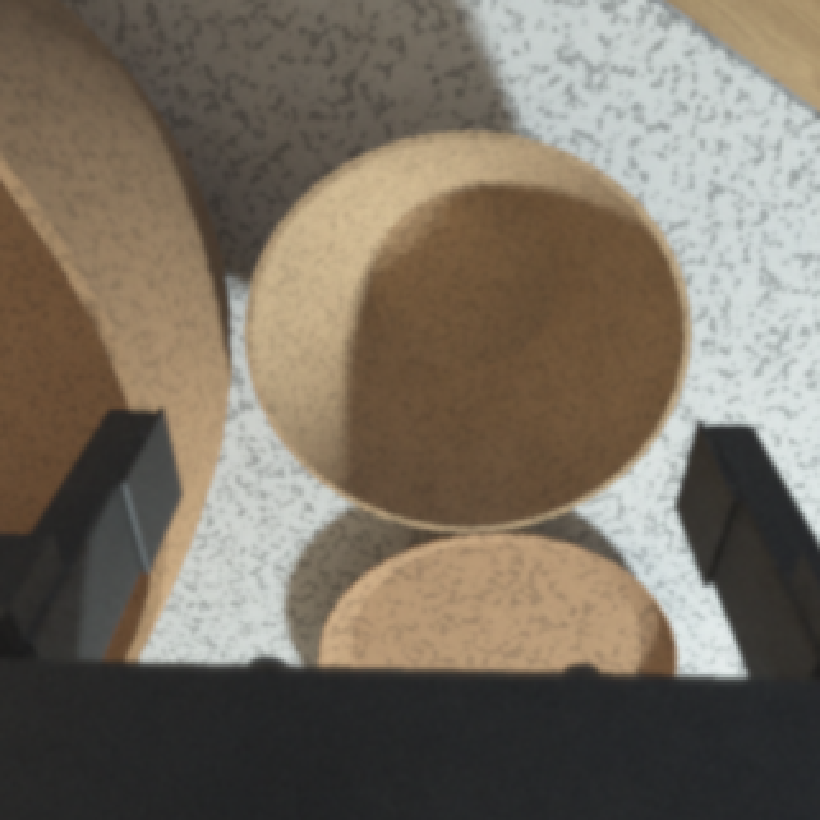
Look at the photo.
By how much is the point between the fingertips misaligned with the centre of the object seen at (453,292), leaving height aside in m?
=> 0.01 m
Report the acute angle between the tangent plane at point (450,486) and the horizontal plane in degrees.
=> 68°
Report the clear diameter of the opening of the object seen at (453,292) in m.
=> 0.11 m
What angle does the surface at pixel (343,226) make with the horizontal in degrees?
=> 61°
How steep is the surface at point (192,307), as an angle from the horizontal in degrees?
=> 86°
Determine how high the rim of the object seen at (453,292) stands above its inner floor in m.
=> 0.05 m
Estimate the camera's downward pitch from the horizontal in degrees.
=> 59°
